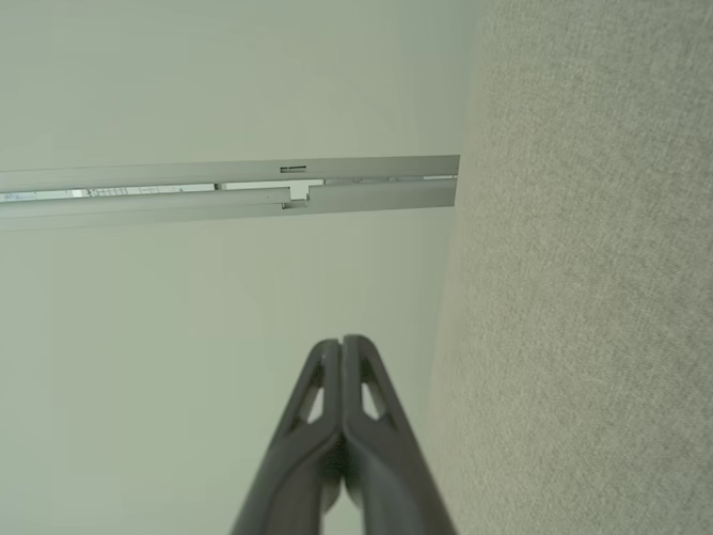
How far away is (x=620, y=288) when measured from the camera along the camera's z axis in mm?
216

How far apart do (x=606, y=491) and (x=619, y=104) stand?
15.8 centimetres

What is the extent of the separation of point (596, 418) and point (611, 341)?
0.118 ft

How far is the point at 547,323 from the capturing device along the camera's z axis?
0.894 feet

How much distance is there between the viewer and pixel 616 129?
21.9 cm

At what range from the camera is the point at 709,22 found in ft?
0.571

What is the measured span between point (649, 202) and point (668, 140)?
0.072ft

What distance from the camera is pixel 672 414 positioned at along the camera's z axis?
185 millimetres

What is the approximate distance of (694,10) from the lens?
18.0 centimetres

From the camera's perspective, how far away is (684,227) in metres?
0.183

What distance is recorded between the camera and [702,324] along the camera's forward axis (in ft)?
0.569

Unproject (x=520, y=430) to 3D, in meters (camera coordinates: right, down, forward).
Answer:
(0.093, 0.094, 0.303)

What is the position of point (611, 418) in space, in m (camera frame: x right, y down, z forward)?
(0.104, 0.062, 0.219)

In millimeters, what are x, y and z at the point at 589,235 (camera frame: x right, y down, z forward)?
(100, -14, 237)

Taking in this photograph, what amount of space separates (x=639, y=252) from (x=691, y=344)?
0.133 ft

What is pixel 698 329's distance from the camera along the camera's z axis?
6.89 inches

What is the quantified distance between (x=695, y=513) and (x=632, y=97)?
0.490 ft
